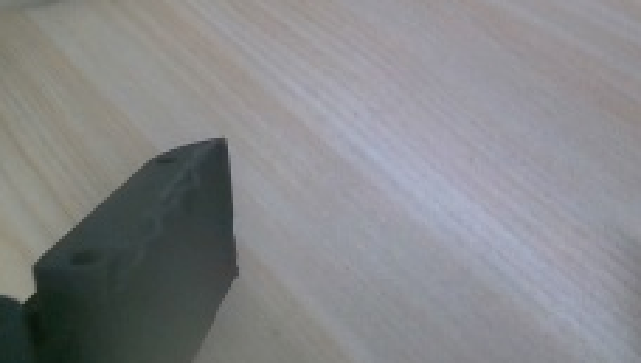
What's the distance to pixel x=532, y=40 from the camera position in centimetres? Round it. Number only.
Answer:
14
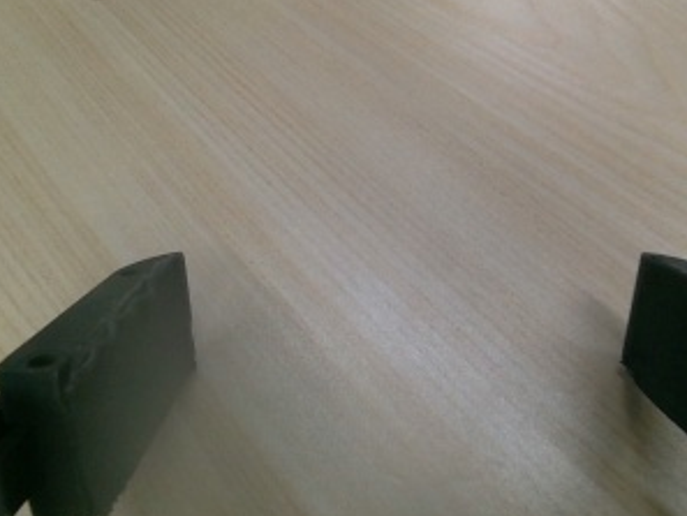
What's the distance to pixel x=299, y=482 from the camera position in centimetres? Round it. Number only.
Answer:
9
